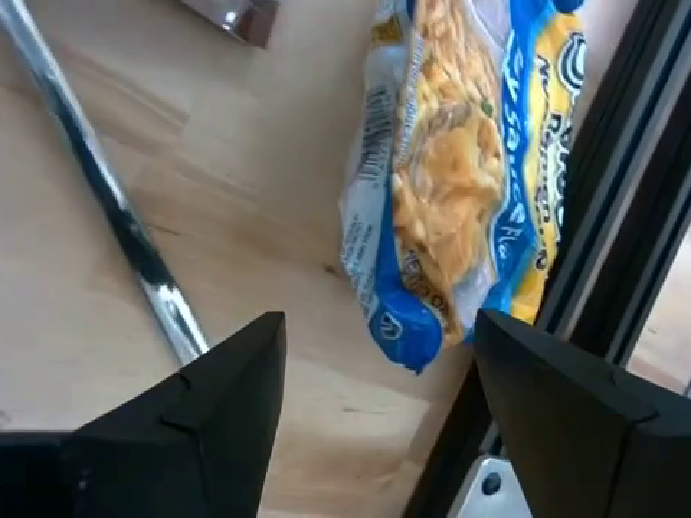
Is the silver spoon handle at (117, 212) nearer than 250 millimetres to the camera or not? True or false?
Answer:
True.
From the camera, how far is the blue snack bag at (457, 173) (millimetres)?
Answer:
115 millimetres.
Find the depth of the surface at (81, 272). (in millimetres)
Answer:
129 millimetres.
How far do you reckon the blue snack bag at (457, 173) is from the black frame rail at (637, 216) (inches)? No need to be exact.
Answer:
6 inches.
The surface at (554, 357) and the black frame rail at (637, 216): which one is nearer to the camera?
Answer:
The surface at (554, 357).
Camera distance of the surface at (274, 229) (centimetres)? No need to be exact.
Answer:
15 centimetres.
